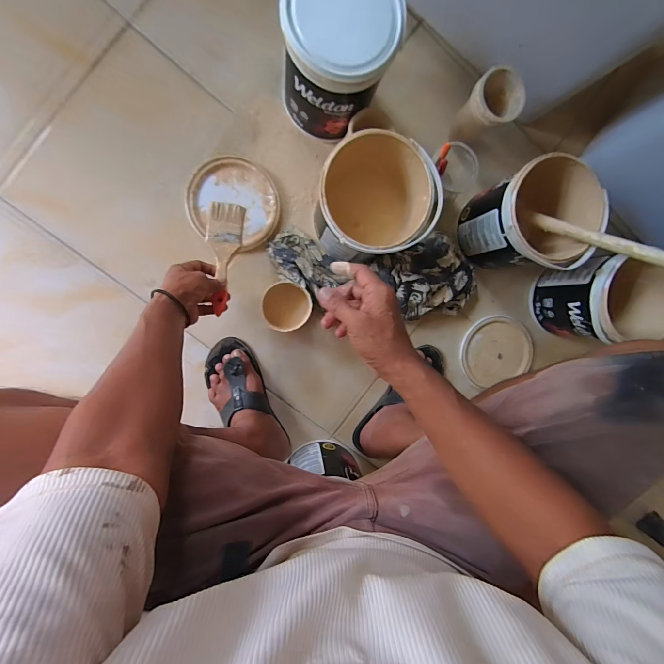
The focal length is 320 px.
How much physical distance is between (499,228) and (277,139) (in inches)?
18.20

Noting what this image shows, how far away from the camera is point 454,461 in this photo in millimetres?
341

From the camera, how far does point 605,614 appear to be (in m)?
0.23

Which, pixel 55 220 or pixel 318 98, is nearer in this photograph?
pixel 318 98

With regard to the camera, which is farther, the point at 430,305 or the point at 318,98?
the point at 430,305

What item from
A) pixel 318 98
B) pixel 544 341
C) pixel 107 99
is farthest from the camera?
pixel 544 341

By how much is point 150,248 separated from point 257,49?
0.43 m

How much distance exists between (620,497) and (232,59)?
898 mm

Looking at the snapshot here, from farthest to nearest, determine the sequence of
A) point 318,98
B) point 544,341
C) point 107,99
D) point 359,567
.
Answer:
1. point 544,341
2. point 107,99
3. point 318,98
4. point 359,567

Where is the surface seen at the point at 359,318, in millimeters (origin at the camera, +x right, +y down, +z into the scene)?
(30, -15, 353)

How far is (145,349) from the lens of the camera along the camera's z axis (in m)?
0.37

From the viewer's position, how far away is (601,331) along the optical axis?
58.9cm

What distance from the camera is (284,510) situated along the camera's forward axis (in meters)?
0.38

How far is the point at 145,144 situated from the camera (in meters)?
0.62

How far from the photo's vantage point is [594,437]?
0.36 meters

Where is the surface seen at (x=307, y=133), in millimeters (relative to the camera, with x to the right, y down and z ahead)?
(-50, -398, 644)

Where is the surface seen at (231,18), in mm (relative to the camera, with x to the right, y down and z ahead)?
(-191, -595, 610)

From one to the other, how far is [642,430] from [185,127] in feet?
2.78

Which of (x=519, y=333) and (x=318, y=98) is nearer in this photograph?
(x=318, y=98)

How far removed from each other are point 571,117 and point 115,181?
3.180 ft

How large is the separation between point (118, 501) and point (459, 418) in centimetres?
30.4

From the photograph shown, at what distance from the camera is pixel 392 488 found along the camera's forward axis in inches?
16.21

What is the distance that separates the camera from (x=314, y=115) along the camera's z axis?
57.7cm
